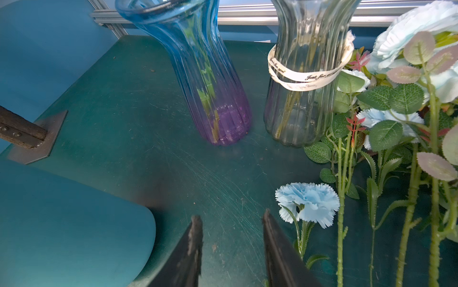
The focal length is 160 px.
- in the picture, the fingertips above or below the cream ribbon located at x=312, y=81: below
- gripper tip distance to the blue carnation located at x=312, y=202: 13.8 cm
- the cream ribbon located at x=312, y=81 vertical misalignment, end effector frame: up 6.0 cm
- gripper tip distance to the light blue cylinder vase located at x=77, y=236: 14.5 cm
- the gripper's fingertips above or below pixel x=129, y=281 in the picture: above
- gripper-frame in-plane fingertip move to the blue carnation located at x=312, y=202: right 9.8 cm and down 6.2 cm
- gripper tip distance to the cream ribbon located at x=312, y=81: 15.6 cm
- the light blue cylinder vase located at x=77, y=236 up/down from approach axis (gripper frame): down 4.8 cm
